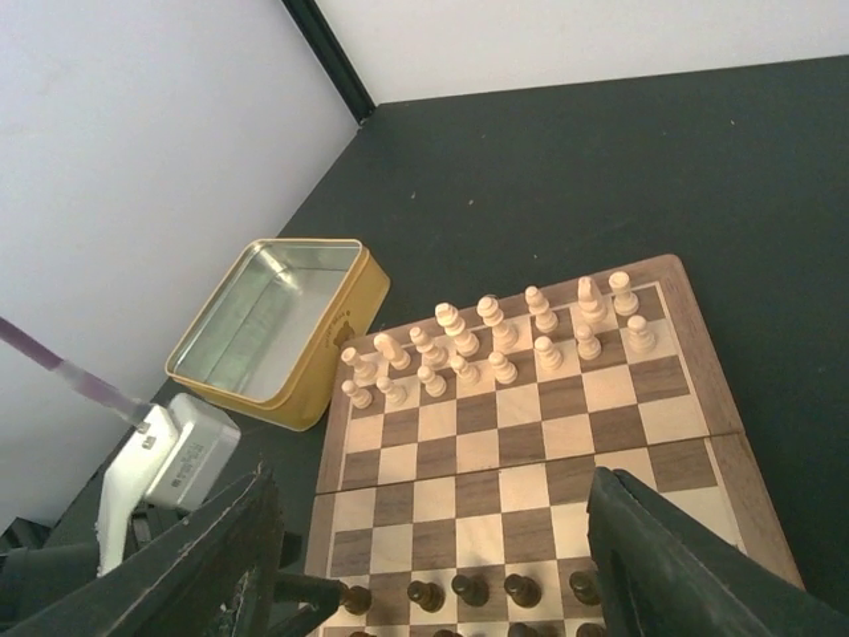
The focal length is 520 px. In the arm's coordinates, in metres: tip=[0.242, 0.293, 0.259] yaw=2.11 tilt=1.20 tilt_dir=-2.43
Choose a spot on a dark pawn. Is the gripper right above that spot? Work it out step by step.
Dark pawn: pixel (520, 587)
Where the gripper would land: below the picture
Error right in the picture ≈ -0.042 m
Error up in the picture ≈ 0.033 m
Picture right, in the arm's axes = (cos(yaw), sin(yaw)) = (cos(2.11), sin(2.11)) = (-0.513, 0.858)
Picture up, in the arm's axes = (-sin(yaw), cos(yaw)) = (-0.858, -0.513)
Move = error right * picture right + error up * picture up = -0.042 * (-0.513, 0.858) + 0.033 * (-0.858, -0.513) = (-0.007, -0.053) m
New position = tip + move = (0.242, 0.293) + (-0.007, -0.053) = (0.235, 0.240) m
Distance to move = sqrt((-0.007)^2 + (-0.053)^2) = 0.053 m
Lined up (within 0.02 m)? 0.053 >= 0.02, so no
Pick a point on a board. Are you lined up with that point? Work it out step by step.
Board: pixel (467, 481)
Where the gripper would land: below the picture
Error right in the picture ≈ -0.075 m
Error up in the picture ≈ 0.106 m
Picture right, in the arm's axes = (cos(yaw), sin(yaw)) = (cos(2.11), sin(2.11)) = (-0.513, 0.858)
Picture up, in the arm's axes = (-sin(yaw), cos(yaw)) = (-0.858, -0.513)
Move = error right * picture right + error up * picture up = -0.075 * (-0.513, 0.858) + 0.106 * (-0.858, -0.513) = (-0.052, -0.119) m
New position = tip + move = (0.242, 0.293) + (-0.052, -0.119) = (0.190, 0.174) m
Distance to move = sqrt((-0.052)^2 + (-0.119)^2) = 0.130 m
Lined up (within 0.02 m)? 0.130 >= 0.02, so no
